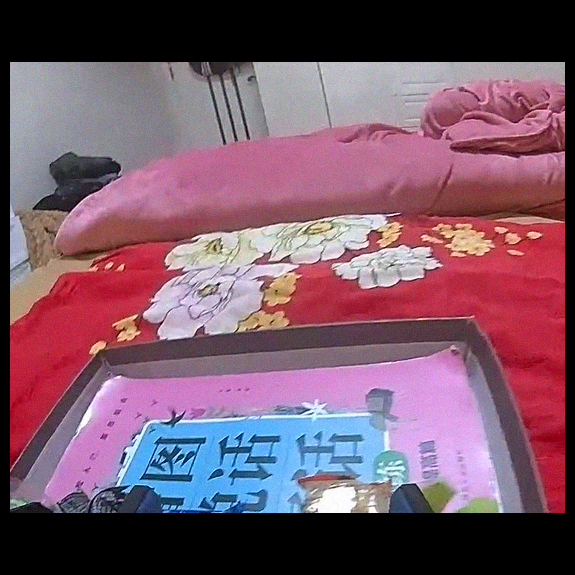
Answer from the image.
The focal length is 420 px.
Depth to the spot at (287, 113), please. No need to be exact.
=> Its depth is about 253cm.
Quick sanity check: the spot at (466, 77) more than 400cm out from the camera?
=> no
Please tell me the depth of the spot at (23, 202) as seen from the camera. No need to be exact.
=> I'd say 188cm.
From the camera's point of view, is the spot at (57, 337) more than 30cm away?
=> yes
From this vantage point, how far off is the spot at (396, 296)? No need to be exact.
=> It's 35cm away.
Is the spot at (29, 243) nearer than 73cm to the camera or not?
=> no
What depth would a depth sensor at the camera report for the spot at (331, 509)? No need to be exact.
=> Somewhere near 16cm.
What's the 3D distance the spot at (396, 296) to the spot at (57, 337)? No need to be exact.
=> Roughly 37cm in a straight line.
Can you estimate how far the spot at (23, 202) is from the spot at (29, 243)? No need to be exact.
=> Looks like 54cm.
